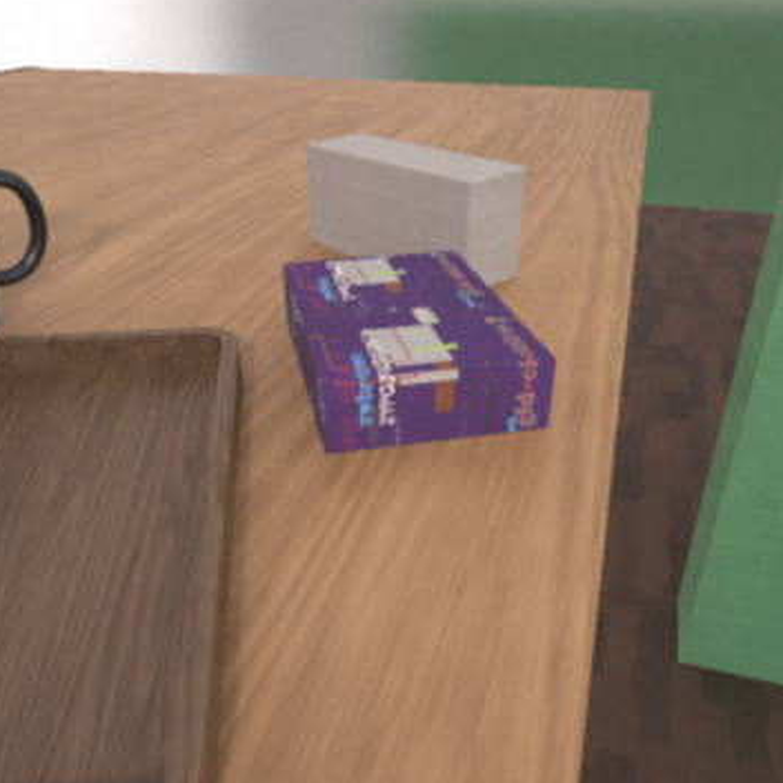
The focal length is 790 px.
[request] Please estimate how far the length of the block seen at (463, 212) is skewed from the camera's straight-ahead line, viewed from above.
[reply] 44 degrees.
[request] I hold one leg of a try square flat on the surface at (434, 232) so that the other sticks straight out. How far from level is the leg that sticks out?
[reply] 0 degrees.
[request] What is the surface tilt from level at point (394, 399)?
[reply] 90 degrees.
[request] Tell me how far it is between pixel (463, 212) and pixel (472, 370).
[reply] 17 cm.
